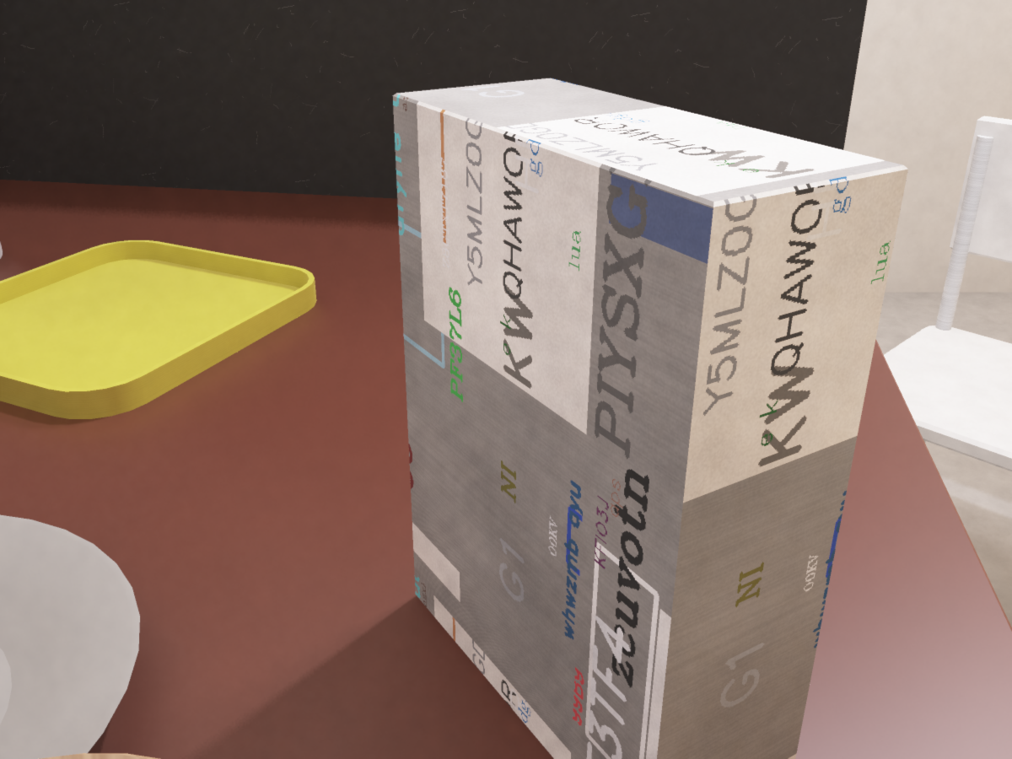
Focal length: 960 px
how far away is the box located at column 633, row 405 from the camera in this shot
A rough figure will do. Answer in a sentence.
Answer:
The box located at column 633, row 405 appears at a camera distance of 231 mm.
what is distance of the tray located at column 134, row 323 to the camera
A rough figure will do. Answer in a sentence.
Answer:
The tray located at column 134, row 323 has a depth from the camera of 633 mm.
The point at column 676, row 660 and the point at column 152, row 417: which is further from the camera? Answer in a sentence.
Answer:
Between the point at column 676, row 660 and the point at column 152, row 417, the one lying at greater depth is the point at column 152, row 417.
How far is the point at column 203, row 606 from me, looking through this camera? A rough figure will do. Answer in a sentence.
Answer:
Along the camera's viewing axis, the point at column 203, row 606 is 383 mm out.
